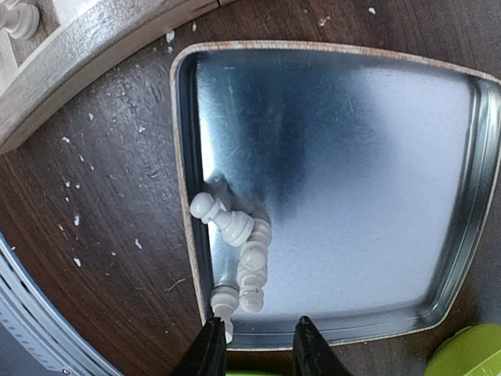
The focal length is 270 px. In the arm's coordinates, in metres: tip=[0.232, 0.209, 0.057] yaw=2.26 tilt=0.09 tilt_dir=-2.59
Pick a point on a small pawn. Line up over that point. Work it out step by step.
Small pawn: at (236, 225)
Spot straight below the gripper: (257, 285)
Offset right in the image ≈ -0.008 m
Offset up in the image ≈ 0.029 m
Image right, in the arm's axes = (cos(yaw), sin(yaw)) = (cos(2.26), sin(2.26)) = (-0.636, 0.772)
Image up, in the arm's axes = (-sin(yaw), cos(yaw)) = (-0.772, -0.636)
Move = offset right · image right + offset up · image up = -0.008 · (-0.636, 0.772) + 0.029 · (-0.772, -0.636) = (-0.017, -0.025) m
New position = tip + move = (0.232, 0.209) + (-0.017, -0.025) = (0.215, 0.184) m
Length of the move = √((-0.017)² + (-0.025)²) = 0.030 m
Lined up to begin with (within 0.02 m)? 0.030 ≥ 0.02, so no
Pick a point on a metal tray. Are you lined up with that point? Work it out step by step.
Metal tray: at (364, 149)
Spot straight below the gripper: (257, 285)
Offset right in the image ≈ 0.051 m
Offset up in the image ≈ 0.059 m
Image right, in the arm's axes = (cos(yaw), sin(yaw)) = (cos(2.26), sin(2.26)) = (-0.636, 0.772)
Image up, in the arm's axes = (-sin(yaw), cos(yaw)) = (-0.772, -0.636)
Move = offset right · image right + offset up · image up = 0.051 · (-0.636, 0.772) + 0.059 · (-0.772, -0.636) = (-0.078, 0.002) m
New position = tip + move = (0.232, 0.209) + (-0.078, 0.002) = (0.154, 0.211) m
Length of the move = √((-0.078)² + 0.002²) = 0.078 m
Lined up (within 0.02 m)? 0.078 ≥ 0.02, so no
